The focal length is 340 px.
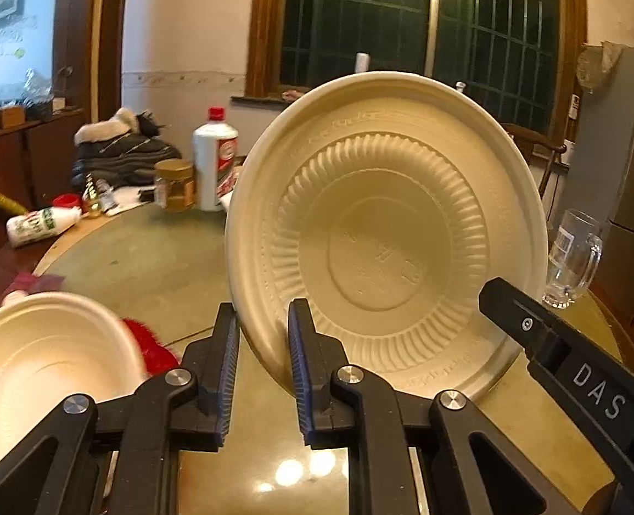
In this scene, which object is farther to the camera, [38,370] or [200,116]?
[200,116]

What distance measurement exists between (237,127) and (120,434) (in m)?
1.865

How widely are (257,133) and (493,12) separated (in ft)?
5.352

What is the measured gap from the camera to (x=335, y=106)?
0.134m

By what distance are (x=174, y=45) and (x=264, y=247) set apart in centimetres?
195.8

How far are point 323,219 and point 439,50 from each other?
190.1cm

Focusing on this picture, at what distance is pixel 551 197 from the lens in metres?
1.664

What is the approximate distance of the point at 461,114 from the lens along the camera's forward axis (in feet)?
0.458

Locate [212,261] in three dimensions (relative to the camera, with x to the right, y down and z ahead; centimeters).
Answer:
(-15.8, 0.7, 49.5)

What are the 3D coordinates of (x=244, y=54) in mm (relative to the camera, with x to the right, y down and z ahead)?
(-353, -1071, 1526)

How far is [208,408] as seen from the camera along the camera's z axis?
0.074 meters

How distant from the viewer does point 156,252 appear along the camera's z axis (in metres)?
0.479

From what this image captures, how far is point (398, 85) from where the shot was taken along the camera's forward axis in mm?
132

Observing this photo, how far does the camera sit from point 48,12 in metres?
0.918

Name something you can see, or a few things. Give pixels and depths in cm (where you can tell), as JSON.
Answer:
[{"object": "jar", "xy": [174, 185], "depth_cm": 53.7}, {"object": "white bottle", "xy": [215, 157], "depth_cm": 54.2}, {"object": "round table", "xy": [147, 259], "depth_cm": 46.0}, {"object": "cream disposable plate", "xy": [383, 237], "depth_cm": 16.9}, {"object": "cream bowl", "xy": [43, 369], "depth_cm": 17.9}, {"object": "glass mug", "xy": [572, 259]}]

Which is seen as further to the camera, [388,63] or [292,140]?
[388,63]

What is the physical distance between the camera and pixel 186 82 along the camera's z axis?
63.35 inches

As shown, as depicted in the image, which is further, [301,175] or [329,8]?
[329,8]
